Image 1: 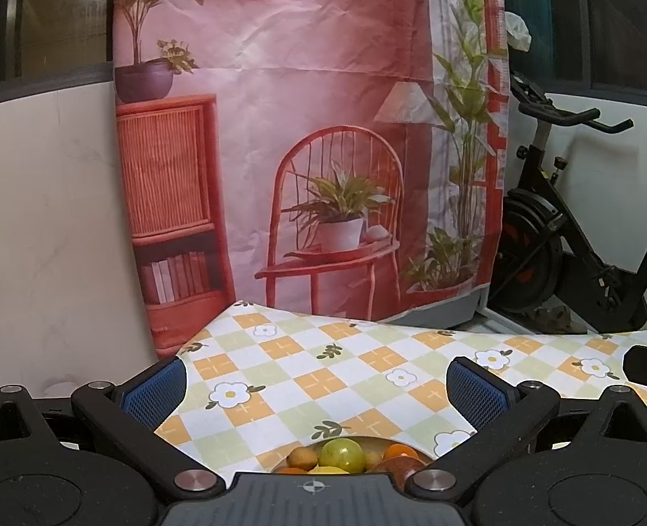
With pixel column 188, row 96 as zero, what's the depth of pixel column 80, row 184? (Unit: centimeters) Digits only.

18.6

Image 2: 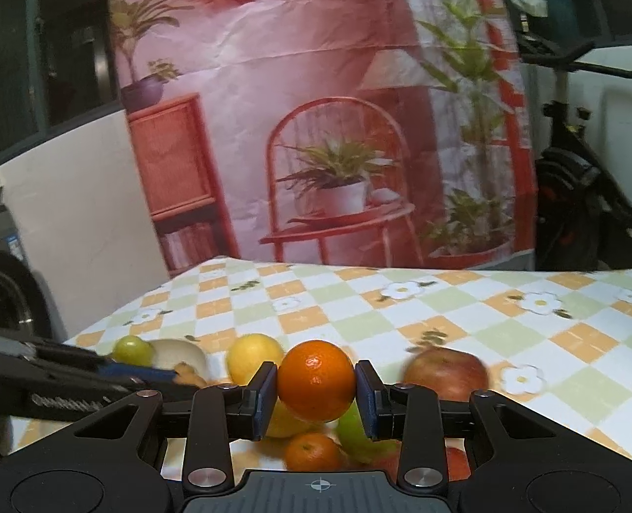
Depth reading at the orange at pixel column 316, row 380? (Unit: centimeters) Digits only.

12.9

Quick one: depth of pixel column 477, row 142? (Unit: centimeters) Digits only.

107.3

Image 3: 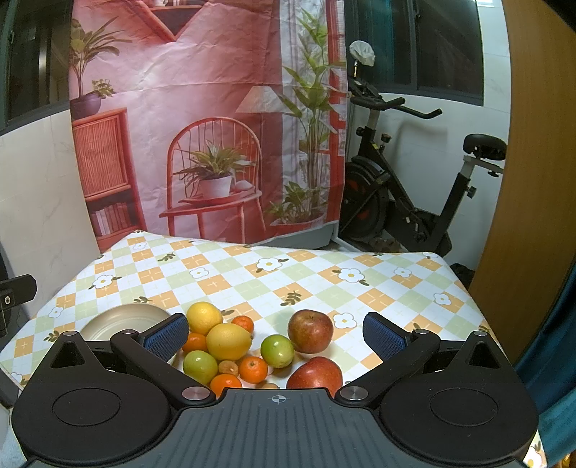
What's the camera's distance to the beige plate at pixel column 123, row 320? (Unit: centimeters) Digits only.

41.9

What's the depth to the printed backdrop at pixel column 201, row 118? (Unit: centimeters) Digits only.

91.3

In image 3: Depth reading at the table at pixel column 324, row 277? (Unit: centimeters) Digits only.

55.4

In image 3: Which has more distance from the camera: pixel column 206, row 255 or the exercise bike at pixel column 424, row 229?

exercise bike at pixel column 424, row 229

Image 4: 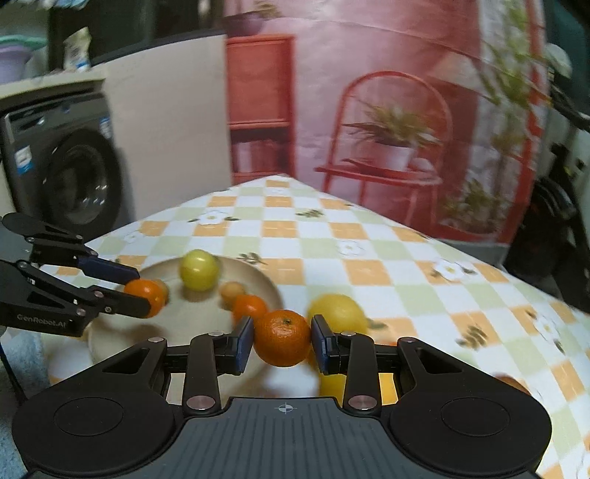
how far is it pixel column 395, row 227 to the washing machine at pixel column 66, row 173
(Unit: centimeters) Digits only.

124.8

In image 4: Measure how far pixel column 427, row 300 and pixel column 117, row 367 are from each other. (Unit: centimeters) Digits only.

32.6

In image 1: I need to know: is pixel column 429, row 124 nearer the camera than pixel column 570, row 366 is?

No.

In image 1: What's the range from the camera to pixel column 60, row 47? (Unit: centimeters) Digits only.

90.3

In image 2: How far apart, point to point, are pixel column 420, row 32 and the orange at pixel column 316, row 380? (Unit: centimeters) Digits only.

114.0

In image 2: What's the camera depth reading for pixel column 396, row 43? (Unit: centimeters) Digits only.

93.8

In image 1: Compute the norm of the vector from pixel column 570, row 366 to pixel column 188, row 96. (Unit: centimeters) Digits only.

87.9

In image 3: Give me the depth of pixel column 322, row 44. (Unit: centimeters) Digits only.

100.0

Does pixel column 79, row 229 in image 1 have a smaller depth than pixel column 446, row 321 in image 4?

No.

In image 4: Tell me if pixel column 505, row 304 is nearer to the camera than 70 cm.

Yes.

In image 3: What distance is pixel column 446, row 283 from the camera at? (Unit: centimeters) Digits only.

50.9

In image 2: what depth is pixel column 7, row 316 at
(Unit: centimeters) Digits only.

97.4

